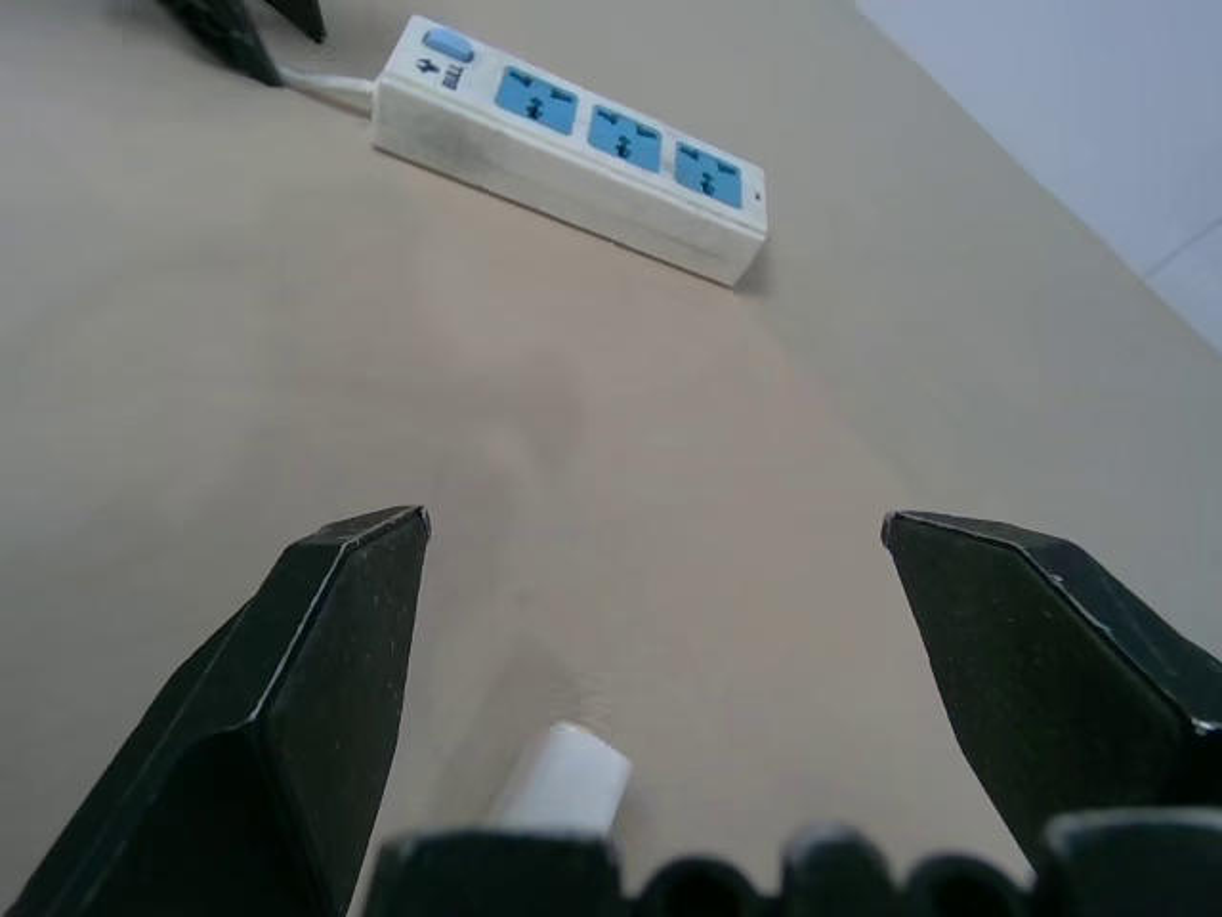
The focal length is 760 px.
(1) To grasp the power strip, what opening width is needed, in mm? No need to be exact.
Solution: 58
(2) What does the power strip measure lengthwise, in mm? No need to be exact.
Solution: 171
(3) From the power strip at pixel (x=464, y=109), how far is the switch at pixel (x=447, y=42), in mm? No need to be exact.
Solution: 35
